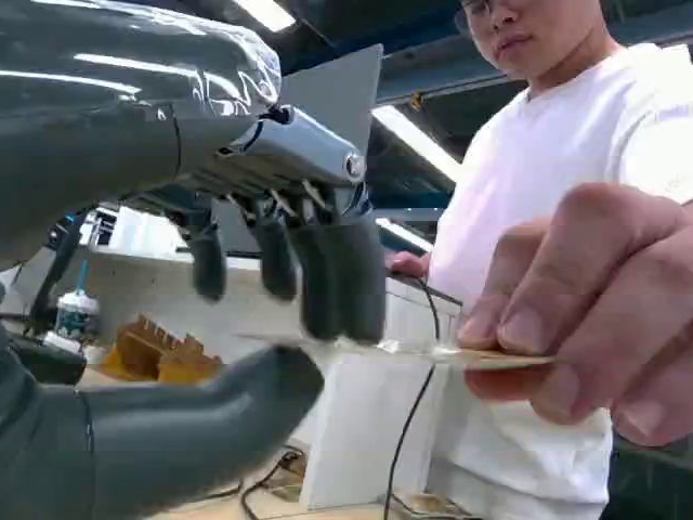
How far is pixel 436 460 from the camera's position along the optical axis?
24.77 inches

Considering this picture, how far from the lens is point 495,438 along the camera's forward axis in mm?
593

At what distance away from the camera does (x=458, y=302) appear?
64.6 cm

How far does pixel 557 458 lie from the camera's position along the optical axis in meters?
0.56

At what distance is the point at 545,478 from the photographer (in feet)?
1.84

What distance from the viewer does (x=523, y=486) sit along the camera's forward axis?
22.33 inches

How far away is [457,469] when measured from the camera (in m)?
0.61

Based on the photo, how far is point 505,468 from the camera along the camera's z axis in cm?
58.1
